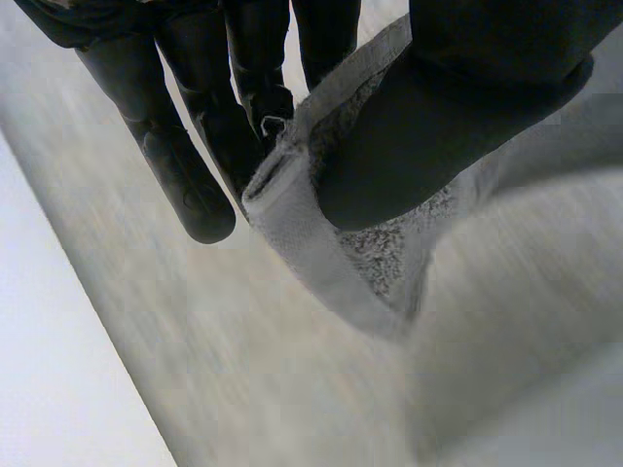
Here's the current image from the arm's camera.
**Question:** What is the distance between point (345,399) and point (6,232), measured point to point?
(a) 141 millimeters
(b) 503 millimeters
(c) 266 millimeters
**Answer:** (b)

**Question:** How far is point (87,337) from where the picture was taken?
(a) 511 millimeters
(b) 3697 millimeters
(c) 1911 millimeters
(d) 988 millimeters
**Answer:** (a)

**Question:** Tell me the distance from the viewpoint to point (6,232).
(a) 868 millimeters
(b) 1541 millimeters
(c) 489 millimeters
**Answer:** (c)

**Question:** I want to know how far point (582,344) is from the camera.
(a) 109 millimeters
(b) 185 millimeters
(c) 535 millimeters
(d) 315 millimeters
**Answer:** (c)

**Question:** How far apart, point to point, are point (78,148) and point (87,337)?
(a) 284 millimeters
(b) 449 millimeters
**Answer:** (a)

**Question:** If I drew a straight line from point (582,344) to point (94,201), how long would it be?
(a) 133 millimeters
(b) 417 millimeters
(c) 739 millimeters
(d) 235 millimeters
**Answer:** (c)

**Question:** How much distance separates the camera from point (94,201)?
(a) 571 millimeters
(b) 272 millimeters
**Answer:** (a)

